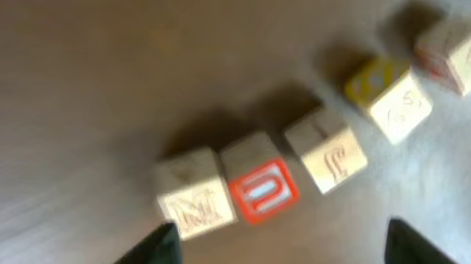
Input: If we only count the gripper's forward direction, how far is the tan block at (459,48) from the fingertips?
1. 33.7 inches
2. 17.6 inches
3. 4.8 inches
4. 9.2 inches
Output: 3
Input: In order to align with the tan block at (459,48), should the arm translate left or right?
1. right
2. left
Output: 1
